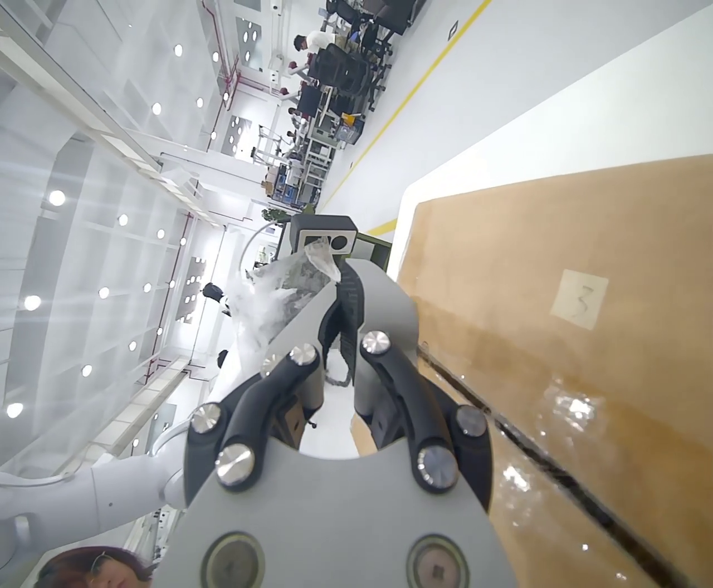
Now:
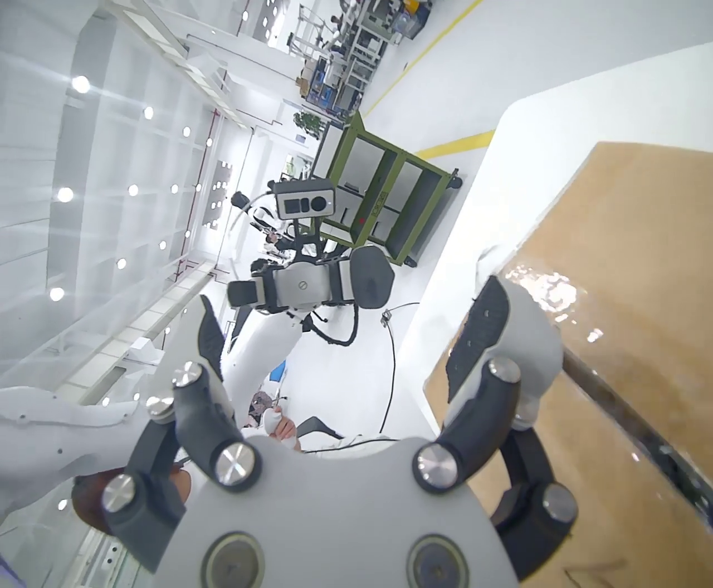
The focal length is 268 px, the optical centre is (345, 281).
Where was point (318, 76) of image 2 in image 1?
[280, 179]
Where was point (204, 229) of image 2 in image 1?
[178, 324]
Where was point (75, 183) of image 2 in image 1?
[43, 290]
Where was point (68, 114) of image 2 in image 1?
[42, 226]
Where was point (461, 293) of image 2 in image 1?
hidden
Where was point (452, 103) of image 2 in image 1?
[392, 188]
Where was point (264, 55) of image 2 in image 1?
[232, 166]
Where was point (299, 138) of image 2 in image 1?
[269, 230]
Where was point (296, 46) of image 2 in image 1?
[259, 157]
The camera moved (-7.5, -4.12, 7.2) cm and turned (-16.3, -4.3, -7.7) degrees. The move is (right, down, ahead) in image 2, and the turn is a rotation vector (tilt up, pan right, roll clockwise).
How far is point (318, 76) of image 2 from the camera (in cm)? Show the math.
In image 1: (280, 179)
Lens distortion: too large to triangulate
Estimated depth ≈ 468.0 cm
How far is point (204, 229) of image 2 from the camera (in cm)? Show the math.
In image 1: (178, 324)
Lens distortion: small
With the camera's turn undone = (178, 324) rotated by (16.3, 4.3, 7.7) degrees = (205, 226)
Shift in y = 226 - 229 = -3 px, too small to triangulate
Estimated depth ≈ 651.7 cm
